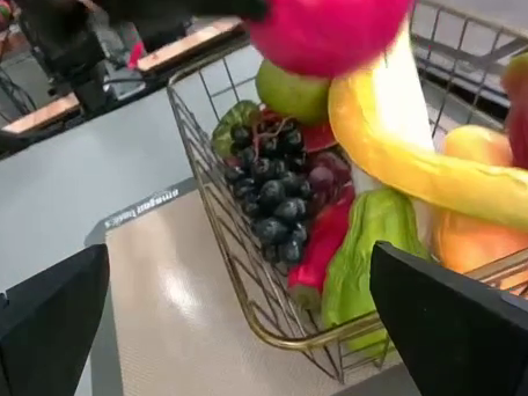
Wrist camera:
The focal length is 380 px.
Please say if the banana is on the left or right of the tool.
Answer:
right
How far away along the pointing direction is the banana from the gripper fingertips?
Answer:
77mm
